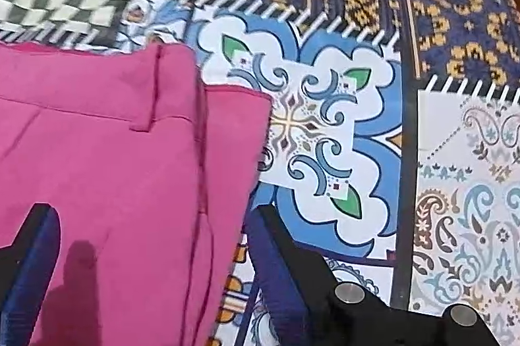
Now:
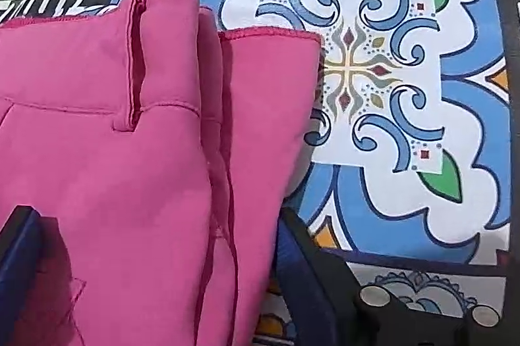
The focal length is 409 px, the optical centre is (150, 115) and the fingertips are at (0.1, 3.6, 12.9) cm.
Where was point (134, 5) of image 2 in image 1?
[156, 51]
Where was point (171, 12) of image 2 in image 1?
[180, 59]
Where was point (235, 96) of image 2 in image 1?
[209, 129]
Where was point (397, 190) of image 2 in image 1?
[316, 207]
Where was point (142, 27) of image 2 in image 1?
[160, 66]
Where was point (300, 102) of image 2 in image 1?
[257, 139]
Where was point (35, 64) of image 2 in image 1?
[58, 80]
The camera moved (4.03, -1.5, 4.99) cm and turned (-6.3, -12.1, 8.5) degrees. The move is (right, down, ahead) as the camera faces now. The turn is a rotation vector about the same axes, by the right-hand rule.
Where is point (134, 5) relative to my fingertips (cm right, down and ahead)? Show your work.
Same point in image 1: (156, 51)
Lens distortion: small
With the camera's turn undone = (156, 51) rotated by (6.3, 12.1, -8.5) degrees = (231, -5)
Shift in x = 231 - 134 = 97 px
Pixels from centre = 231 - 150 = 81 px
Depth = (focal length * move right - pixels from centre * move ahead) / shift = (409 * 4.03 - 81 * 4.99) / 97 = (1648.27 - 404.19) / 97 = 1244.08 / 97 = 12.8 cm
Right of the camera = (x - centre x) * depth / focal length = (134 - 150) * 12.8 / 409 = -0.5 cm
Down from the camera = (y - centre y) * depth / focal length = (5 - 115) * 12.8 / 409 = -3.4 cm
Offset = (right, down, depth) - fingertips = (-0.5, -3.4, 12.8) - (0.1, 3.6, 12.9) = (-0.6, -7.0, -0.1) cm
Between the fingers? no
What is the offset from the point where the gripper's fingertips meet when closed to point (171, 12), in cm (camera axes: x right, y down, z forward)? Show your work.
Same point in image 1: (180, 59)
Lens distortion: small
With the camera's turn undone = (180, 59) rotated by (6.3, 12.1, -8.5) degrees = (258, -1)
Shift in x = 258 - 171 = 87 px
Pixels from centre = 258 - 150 = 108 px
Depth = (focal length * move right - pixels from centre * move ahead) / shift = (409 * 4.03 - 108 * 4.99) / 87 = (1648.27 - 538.92) / 87 = 1109.35 / 87 = 12.8 cm
Right of the camera = (x - centre x) * depth / focal length = (171 - 150) * 12.8 / 409 = 0.7 cm
Down from the camera = (y - centre y) * depth / focal length = (12 - 115) * 12.8 / 409 = -3.2 cm
Offset = (right, down, depth) - fingertips = (0.7, -3.2, 12.8) - (0.1, 3.6, 12.9) = (0.6, -6.8, -0.1) cm
Between the fingers? no
